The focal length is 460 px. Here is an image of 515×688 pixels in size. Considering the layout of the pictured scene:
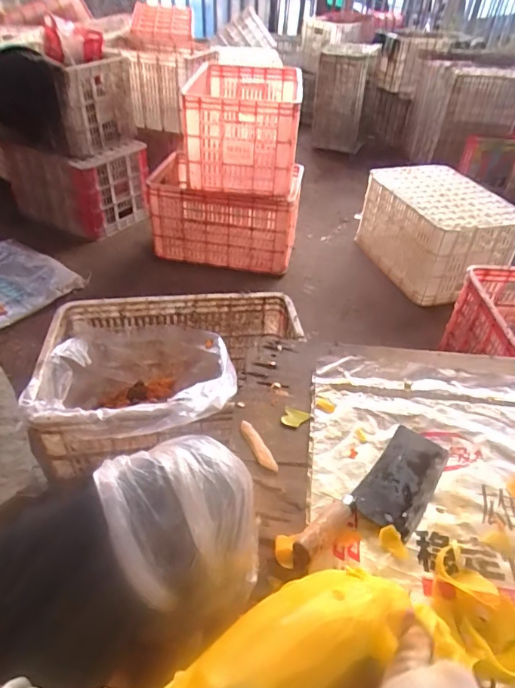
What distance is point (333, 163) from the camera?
2.387m

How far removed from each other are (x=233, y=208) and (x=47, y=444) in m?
0.941

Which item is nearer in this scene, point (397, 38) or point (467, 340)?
point (467, 340)

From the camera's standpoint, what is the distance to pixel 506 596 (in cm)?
50.3

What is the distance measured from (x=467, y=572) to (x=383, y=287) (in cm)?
126.1

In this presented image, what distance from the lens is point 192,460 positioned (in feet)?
1.593

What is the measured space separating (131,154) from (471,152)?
65.52 inches

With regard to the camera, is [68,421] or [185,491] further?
[68,421]

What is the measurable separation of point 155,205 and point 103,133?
38.2cm

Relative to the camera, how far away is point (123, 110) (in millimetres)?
1724

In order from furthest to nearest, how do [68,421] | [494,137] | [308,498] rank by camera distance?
[494,137] → [68,421] → [308,498]

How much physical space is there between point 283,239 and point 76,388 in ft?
2.751

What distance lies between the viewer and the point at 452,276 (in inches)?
61.14

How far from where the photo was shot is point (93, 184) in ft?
5.392

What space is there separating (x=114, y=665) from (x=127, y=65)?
6.075ft

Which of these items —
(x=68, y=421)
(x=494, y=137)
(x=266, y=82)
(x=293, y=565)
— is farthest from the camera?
(x=494, y=137)

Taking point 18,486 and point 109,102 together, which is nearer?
point 18,486

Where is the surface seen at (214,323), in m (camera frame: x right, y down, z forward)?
(-0.104, -0.048, 1.102)

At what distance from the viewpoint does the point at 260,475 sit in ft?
2.050

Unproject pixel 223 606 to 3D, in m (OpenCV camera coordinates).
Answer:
(-0.034, 0.268, 0.472)

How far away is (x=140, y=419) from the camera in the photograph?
0.800 m

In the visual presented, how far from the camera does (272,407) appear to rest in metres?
0.710

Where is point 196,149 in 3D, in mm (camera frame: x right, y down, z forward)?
(-180, -576, 1370)
